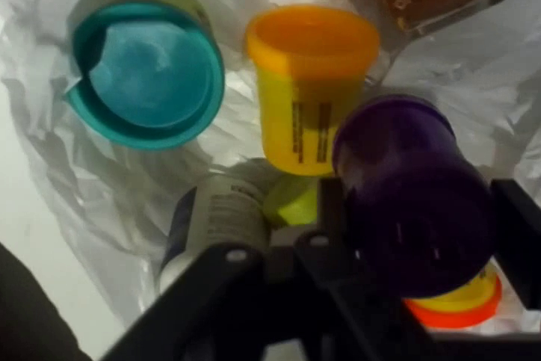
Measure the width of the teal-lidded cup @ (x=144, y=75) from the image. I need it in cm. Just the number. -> 4.6
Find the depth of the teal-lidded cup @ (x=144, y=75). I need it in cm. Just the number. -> 18.0
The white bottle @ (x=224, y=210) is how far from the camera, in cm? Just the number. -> 22.4
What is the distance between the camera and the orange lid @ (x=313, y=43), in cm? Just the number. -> 19.6
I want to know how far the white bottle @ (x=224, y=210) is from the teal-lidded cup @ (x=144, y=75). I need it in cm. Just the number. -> 7.0
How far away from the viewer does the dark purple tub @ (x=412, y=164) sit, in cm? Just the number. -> 14.5
